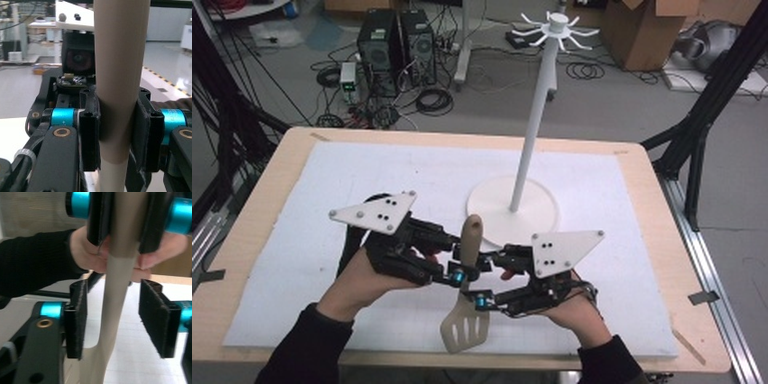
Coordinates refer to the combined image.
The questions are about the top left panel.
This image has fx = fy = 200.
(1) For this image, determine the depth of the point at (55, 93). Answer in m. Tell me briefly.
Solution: The depth of the point at (55, 93) is 0.173 metres.
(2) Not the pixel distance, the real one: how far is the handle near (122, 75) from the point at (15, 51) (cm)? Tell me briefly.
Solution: The distance from the handle near (122, 75) to the point at (15, 51) is 349.4 centimetres.
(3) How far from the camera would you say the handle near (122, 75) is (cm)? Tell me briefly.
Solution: From the viewpoint of this photo, the handle near (122, 75) is 7.9 centimetres away.
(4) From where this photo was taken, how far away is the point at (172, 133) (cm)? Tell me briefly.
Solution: Along the camera's viewing axis, the point at (172, 133) is 7.4 centimetres out.
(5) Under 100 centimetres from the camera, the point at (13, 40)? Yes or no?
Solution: No
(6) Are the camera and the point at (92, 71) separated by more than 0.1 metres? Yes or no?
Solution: Yes
